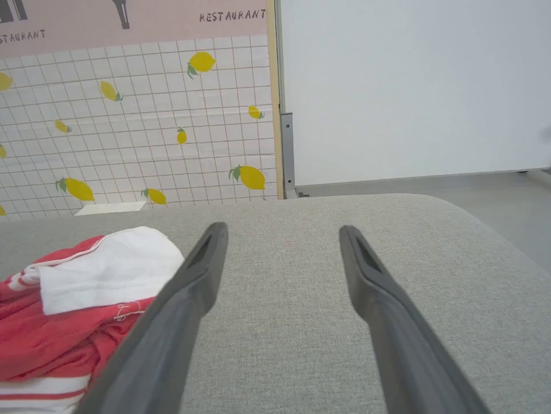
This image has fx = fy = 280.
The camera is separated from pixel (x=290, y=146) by 106.7 centimetres.
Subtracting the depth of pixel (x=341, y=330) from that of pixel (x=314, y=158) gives 88.2 centimetres.
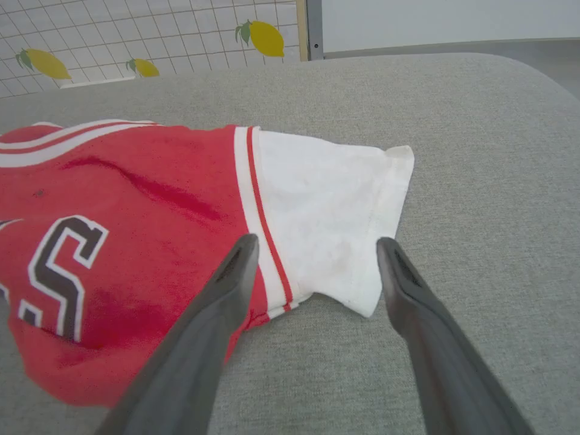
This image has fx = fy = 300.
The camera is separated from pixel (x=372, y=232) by 17.5 centimetres.
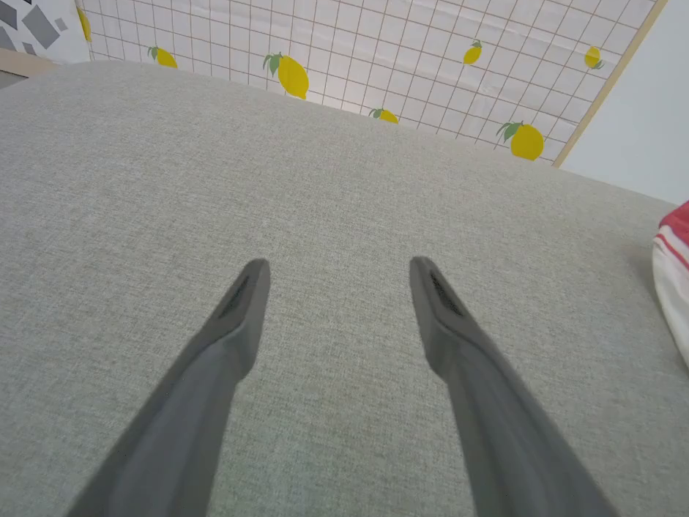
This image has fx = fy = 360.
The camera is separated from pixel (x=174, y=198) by 22.0 centimetres.
